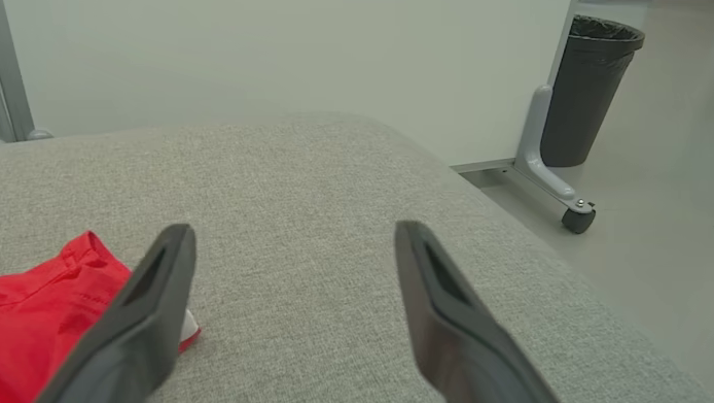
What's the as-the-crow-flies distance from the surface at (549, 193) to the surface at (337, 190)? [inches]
It's about 33.1in.
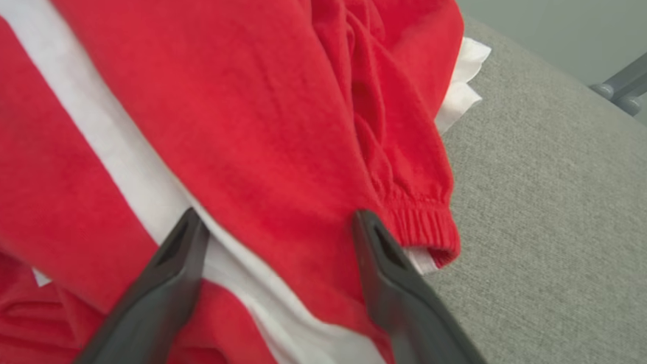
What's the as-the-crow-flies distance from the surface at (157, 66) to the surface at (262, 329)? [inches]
It's about 3.1in.
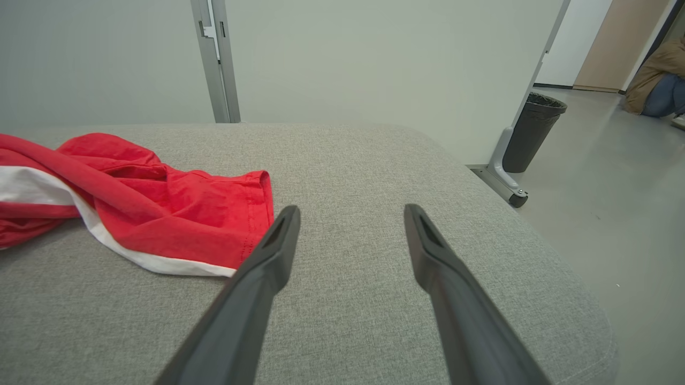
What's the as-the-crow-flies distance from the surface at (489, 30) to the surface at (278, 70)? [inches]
It's about 24.1in.
